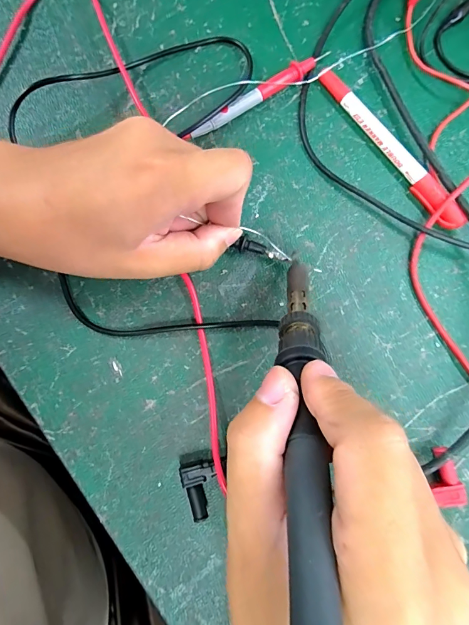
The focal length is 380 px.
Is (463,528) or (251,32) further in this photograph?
(251,32)

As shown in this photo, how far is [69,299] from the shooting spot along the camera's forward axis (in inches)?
9.22

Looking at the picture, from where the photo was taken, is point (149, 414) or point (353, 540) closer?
point (353, 540)

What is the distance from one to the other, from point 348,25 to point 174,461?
321 mm

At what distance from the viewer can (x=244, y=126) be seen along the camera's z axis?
25.1 cm

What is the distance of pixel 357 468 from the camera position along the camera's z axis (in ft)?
0.354

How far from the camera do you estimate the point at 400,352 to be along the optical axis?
237mm

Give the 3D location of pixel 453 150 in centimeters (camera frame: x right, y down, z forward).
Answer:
(15.0, -11.1, 25.3)

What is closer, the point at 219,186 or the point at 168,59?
the point at 219,186

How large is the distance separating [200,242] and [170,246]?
1.6 centimetres

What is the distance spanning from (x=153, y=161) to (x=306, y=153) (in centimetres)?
13.7

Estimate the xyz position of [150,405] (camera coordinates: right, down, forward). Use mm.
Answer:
(-51, 55, 228)

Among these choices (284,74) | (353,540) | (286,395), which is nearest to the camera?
(353,540)

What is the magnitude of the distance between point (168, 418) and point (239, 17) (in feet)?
0.929

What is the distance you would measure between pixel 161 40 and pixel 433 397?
0.302 meters

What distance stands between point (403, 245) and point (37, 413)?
250 mm

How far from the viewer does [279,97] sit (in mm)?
254

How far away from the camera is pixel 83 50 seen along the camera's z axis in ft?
0.842

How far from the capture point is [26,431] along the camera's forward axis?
1.361 feet

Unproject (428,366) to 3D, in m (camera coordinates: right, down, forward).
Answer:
(0.119, 0.033, 0.236)

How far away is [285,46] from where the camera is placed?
0.261 m

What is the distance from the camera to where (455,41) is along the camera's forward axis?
0.265 meters

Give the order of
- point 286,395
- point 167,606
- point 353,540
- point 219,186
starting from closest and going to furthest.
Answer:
point 353,540 < point 286,395 < point 219,186 < point 167,606
